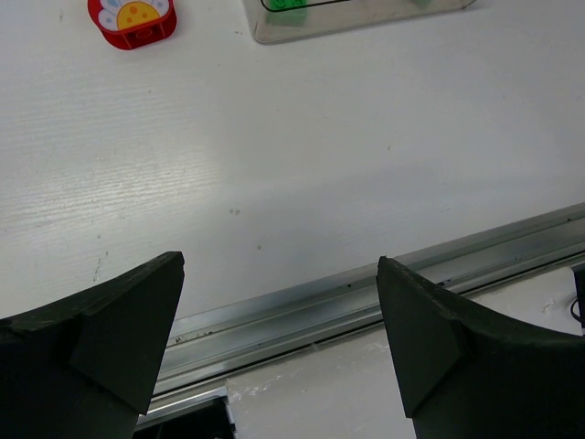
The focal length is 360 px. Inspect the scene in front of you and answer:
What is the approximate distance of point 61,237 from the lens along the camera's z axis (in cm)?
30.0

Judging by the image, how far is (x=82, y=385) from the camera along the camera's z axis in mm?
80

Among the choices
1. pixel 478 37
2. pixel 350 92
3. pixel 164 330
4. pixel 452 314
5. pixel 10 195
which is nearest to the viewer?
pixel 452 314

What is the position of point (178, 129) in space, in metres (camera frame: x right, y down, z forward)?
(-0.100, -0.082, 0.314)

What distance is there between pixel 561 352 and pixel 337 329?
1.091 feet

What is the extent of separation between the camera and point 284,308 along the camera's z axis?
350 mm

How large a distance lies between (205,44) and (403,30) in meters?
0.19

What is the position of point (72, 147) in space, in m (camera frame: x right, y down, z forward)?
(-0.183, -0.063, 0.297)

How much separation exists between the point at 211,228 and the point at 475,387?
28.0 centimetres

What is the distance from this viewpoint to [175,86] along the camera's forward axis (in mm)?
311

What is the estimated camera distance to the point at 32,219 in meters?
0.29

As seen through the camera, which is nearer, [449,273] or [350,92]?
[350,92]

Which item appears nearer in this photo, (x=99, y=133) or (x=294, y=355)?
(x=99, y=133)

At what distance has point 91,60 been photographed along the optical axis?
0.969ft

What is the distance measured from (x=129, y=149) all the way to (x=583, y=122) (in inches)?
19.08

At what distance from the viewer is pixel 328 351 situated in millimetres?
351

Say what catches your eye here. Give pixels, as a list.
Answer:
- green brick (291, 5)

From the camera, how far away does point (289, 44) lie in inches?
12.96
